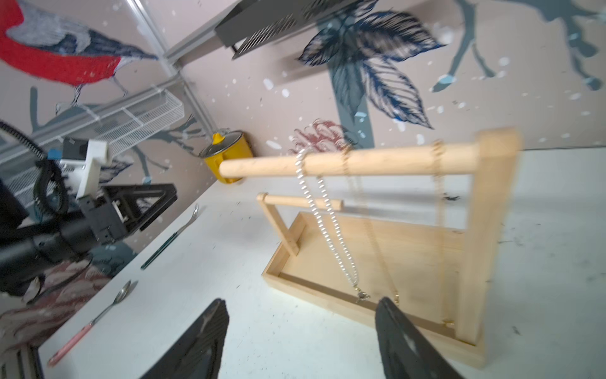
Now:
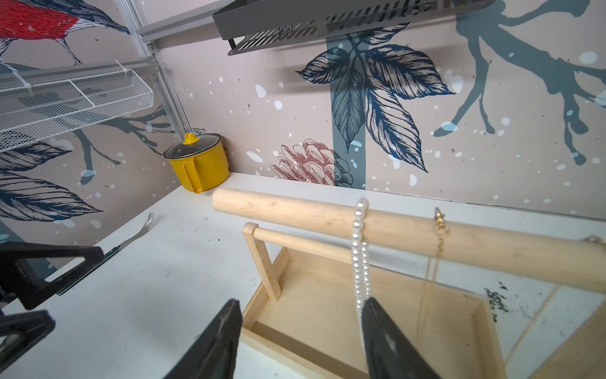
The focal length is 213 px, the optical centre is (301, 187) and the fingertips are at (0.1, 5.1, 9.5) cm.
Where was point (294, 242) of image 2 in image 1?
[295, 201]
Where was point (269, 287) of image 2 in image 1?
[287, 245]
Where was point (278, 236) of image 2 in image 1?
[283, 199]
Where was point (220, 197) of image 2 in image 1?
[223, 166]
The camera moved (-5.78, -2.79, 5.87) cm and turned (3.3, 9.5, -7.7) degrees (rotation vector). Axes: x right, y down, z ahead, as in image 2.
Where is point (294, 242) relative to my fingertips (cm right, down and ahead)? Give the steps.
Same point in image 1: (295, 201)
Lens distortion: small
Corrected for the turn = (295, 201) rotated by (-3.3, -9.5, 7.7) degrees = (256, 210)
Parallax in x = 256 - 294 = -38 px
Pixels from centre = 256 - 301 = -45 px
Depth = (focal length × move right - pixels from centre × move ahead) / parallax = (213 × (-5.78) - (-45) × 5.87) / (-38) = (-1231.14 - (-264.15)) / (-38) = -966.99 / (-38) = 25.4 cm
Right of the camera ≈ -0.8 cm
Down from the camera ≈ 6.2 cm
Offset = (right, down, depth) - fingertips = (-0.8, 6.2, 25.4) - (0.1, 5.1, 9.5) = (-0.9, 1.1, 15.9) cm
Between the fingers? no
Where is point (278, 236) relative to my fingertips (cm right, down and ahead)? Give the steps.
Same point in image 1: (283, 199)
Lens distortion: small
Corrected for the turn = (283, 199) rotated by (-3.3, -9.5, 7.7) degrees = (244, 207)
Parallax in x = 244 - 278 = -34 px
Pixels from centre = 244 - 301 = -57 px
Depth = (focal length × move right - pixels from centre × move ahead) / parallax = (213 × (-5.78) - (-57) × 5.87) / (-34) = (-1231.14 - (-334.59)) / (-34) = -896.55 / (-34) = 26.4 cm
Right of the camera ≈ -2.8 cm
Down from the camera ≈ 5.7 cm
Offset = (right, down, depth) - fingertips = (-2.8, 5.7, 26.4) - (0.1, 5.1, 9.5) = (-2.9, 0.6, 16.9) cm
Between the fingers? no
